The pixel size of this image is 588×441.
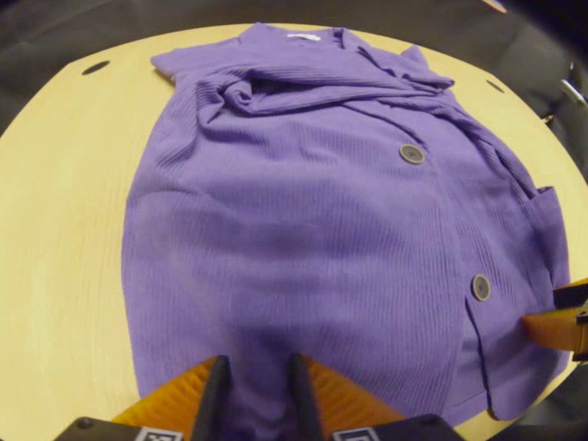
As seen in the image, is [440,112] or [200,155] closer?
[200,155]

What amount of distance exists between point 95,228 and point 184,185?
8.0 centimetres

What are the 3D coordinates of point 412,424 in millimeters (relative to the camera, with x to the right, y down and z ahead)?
(44, 75, 58)

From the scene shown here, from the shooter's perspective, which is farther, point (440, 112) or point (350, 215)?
point (440, 112)

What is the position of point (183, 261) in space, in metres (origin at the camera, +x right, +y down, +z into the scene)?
(-0.064, 0.026, 0.145)

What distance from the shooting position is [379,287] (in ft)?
0.49

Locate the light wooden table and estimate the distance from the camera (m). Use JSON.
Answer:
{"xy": [41, 239], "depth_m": 0.150}

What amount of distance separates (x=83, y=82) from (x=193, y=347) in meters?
0.50

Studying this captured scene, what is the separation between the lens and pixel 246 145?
0.20 meters

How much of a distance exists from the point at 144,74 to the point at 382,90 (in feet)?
1.03

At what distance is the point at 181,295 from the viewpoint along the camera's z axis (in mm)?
137

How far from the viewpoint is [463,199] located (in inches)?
7.81

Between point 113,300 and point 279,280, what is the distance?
0.363 feet

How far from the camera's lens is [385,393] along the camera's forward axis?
11.7cm

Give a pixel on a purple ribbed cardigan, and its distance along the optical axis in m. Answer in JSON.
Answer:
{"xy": [308, 222], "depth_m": 0.166}

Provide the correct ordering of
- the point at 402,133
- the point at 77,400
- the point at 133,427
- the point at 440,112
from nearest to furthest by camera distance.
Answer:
the point at 133,427 → the point at 77,400 → the point at 402,133 → the point at 440,112

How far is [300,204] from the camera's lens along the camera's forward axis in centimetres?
17.3

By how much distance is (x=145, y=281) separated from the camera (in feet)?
0.46

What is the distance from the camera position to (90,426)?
4.2 centimetres
